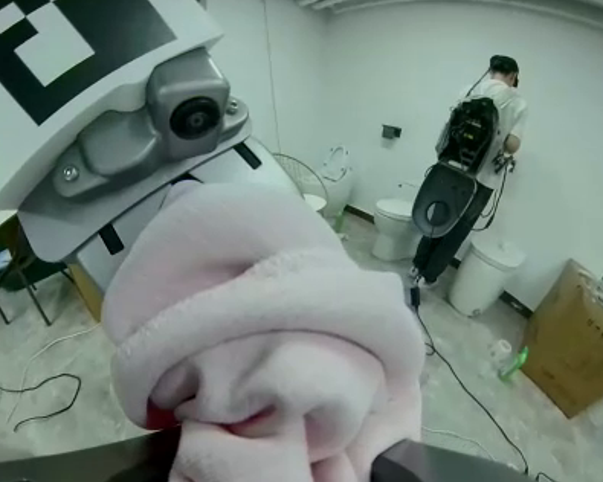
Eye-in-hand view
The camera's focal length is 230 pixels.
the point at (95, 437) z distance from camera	0.43 m.
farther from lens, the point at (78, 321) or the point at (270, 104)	The point at (270, 104).
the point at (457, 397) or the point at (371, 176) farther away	The point at (371, 176).
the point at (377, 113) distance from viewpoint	2.46 m.
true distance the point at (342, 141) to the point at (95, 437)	3.37 m.
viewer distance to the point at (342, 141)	2.89 m.
